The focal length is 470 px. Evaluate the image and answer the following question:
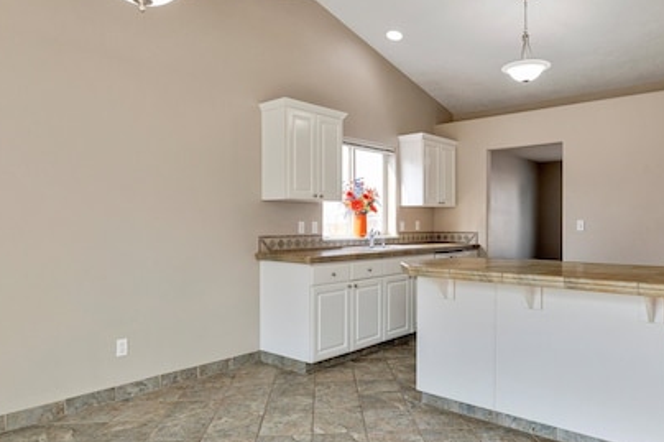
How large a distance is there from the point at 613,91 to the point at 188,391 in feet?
17.7

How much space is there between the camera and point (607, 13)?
4.04 metres

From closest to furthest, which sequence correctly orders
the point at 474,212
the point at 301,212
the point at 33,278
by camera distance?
1. the point at 33,278
2. the point at 301,212
3. the point at 474,212

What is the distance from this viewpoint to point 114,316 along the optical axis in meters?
3.40

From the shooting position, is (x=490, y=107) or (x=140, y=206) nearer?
(x=140, y=206)

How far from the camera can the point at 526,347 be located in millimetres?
2565

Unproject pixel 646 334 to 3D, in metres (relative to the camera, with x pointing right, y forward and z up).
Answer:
(1.52, 2.16, -0.55)

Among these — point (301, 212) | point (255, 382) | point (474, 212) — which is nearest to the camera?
point (255, 382)

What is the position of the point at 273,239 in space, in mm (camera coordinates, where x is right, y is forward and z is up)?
(-512, 4349, -167)

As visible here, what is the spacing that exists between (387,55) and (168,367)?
3.98 metres

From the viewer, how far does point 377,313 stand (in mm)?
4345

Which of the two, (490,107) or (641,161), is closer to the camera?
(641,161)

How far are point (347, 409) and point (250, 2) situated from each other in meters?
3.42

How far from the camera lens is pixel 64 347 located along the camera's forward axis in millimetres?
3184

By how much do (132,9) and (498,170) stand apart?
4.90 metres

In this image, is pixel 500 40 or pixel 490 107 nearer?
pixel 500 40

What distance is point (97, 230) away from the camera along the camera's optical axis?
3319mm

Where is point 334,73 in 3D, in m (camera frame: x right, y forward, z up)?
(0.04, 4.92, 1.52)

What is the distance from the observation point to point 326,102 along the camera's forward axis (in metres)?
4.83

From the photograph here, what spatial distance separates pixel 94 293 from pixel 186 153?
1.20 meters

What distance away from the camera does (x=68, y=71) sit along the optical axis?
10.5 feet

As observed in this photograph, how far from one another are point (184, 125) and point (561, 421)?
10.7ft

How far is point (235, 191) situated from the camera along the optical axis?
13.4ft
